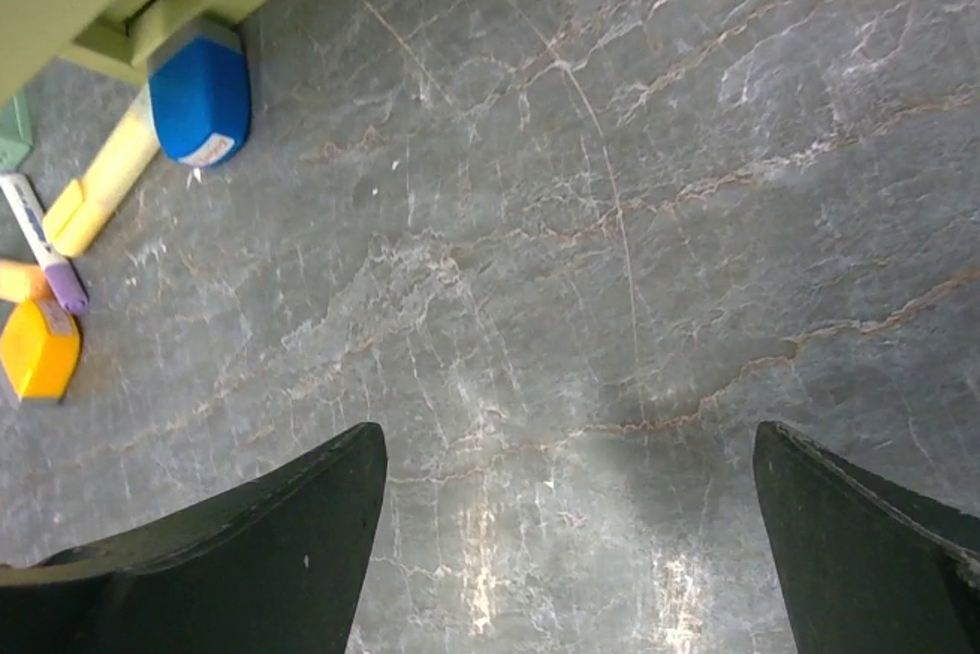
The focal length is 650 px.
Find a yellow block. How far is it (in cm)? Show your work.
Position in the image: (39, 343)
Opposite edges: (38, 301), (38, 398)
Apparent span = 398 - 301 = 97 px
Actual span ~ 5.3 cm
Depth = focal length * actual span / apparent span = 650 * 5.3 / 97 = 35.5 cm
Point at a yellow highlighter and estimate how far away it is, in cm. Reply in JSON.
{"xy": [83, 208], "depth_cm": 32.9}
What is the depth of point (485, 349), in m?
0.21
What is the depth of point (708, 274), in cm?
17.7
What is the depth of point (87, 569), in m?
0.07
